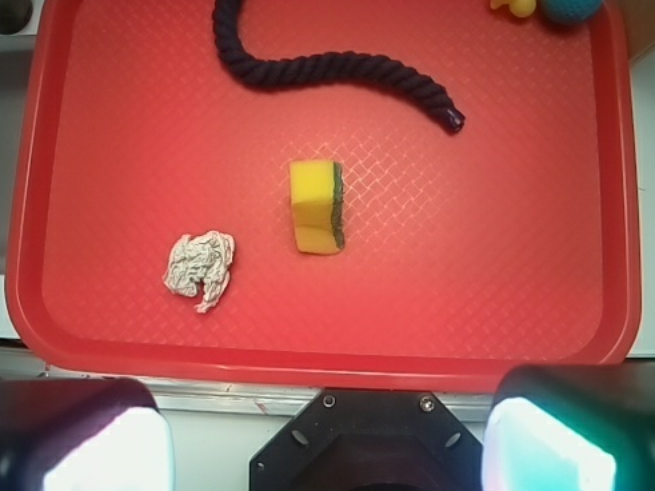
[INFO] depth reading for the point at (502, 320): 290 millimetres
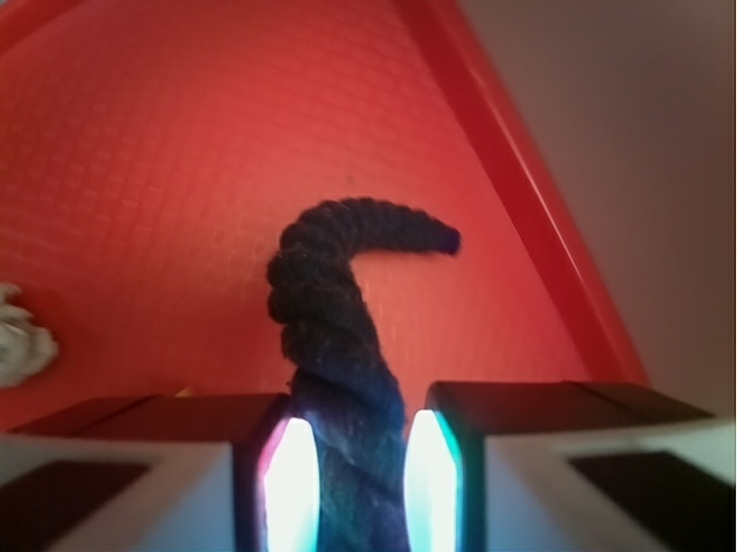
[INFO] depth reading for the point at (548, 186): 193 millimetres
